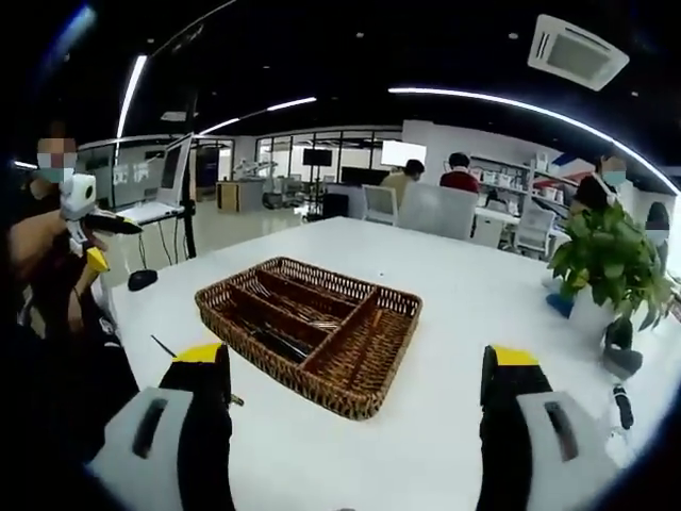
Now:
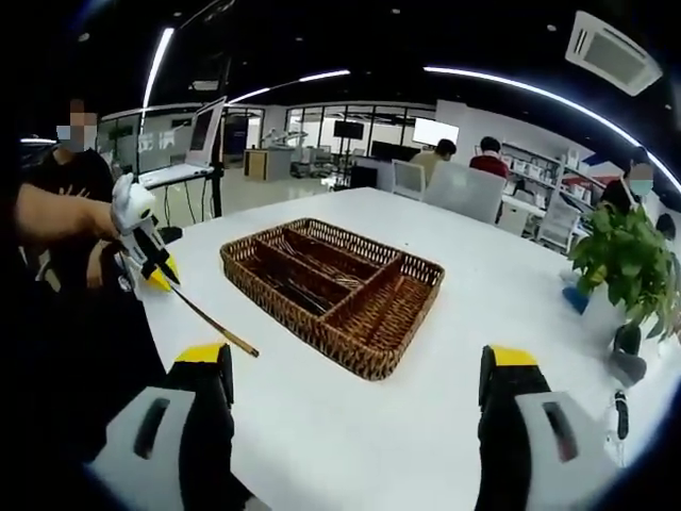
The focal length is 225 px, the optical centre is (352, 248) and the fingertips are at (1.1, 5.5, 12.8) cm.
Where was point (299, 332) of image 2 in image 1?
[281, 378]
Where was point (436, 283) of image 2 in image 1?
[415, 314]
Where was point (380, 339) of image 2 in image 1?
[363, 378]
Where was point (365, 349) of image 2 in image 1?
[348, 394]
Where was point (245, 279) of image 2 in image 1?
[222, 327]
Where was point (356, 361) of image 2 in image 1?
[341, 404]
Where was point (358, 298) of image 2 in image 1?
[336, 340]
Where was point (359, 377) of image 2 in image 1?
[345, 419]
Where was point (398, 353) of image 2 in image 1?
[381, 394]
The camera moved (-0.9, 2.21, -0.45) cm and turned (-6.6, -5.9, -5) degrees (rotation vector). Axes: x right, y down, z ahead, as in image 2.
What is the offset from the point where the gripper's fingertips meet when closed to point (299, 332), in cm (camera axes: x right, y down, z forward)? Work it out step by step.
Same point in image 1: (281, 378)
Lens distortion: too large to triangulate
Depth by eye ≈ 27.9 cm
Right of the camera ≈ -7.0 cm
Down from the camera ≈ 11.1 cm
Offset = (right, down, depth) - fingertips = (-7.0, 11.1, 27.9) - (1.1, 5.5, 12.8) = (-8.1, 5.6, 15.1) cm
Between the fingers? no
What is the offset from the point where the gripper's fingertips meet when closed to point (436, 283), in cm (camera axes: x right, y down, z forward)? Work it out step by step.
Same point in image 1: (415, 314)
Lens distortion: too large to triangulate
Depth by eye ≈ 34.8 cm
Right of the camera ≈ 13.8 cm
Down from the camera ≈ 5.7 cm
Offset = (right, down, depth) - fingertips = (13.8, 5.7, 34.8) - (1.1, 5.5, 12.8) = (12.7, 0.2, 22.0) cm
Between the fingers? no
